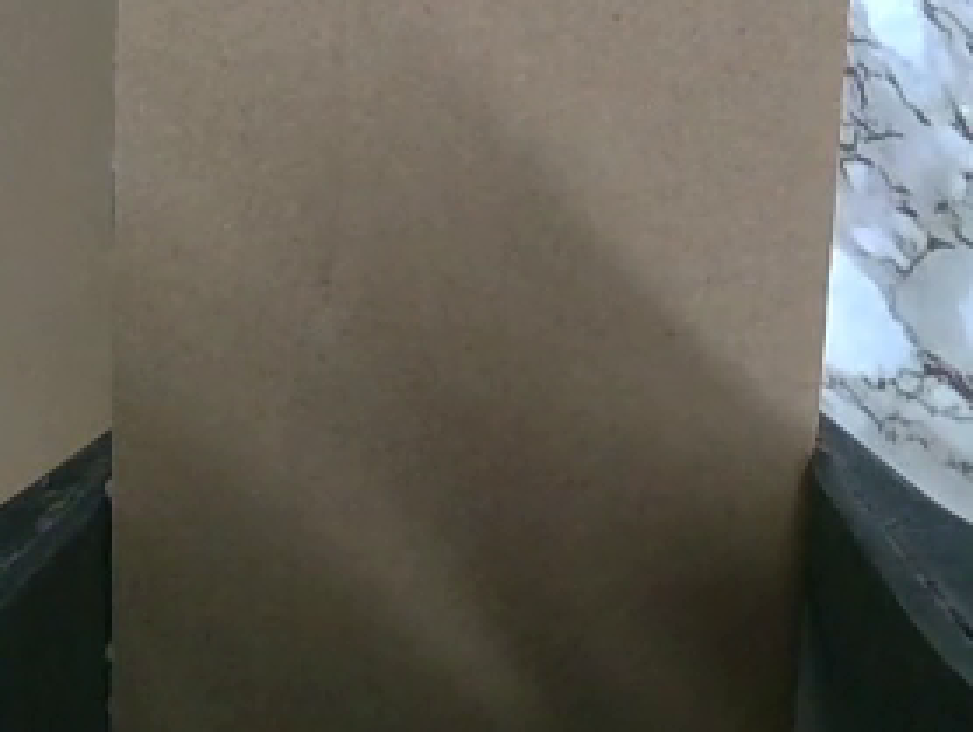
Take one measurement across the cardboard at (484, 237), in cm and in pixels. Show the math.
Real size ≈ 5.8 cm
Opposite edges: (120, 228), (827, 247)
Size in the image = √((827 − 120)² + (247 − 228)²) = 707 px
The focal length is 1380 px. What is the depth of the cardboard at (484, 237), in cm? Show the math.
Distance = focal length × real size / size in the image = 1380 × 5.8 / 707 = 11.3 cm
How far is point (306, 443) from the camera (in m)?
0.112
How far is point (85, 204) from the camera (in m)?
0.274
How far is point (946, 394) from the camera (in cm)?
32.8
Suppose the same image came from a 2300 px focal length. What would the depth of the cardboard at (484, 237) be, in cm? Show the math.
Distance = focal length × real size / size in the image = 2300 × 5.8 / 707 = 18.9 cm
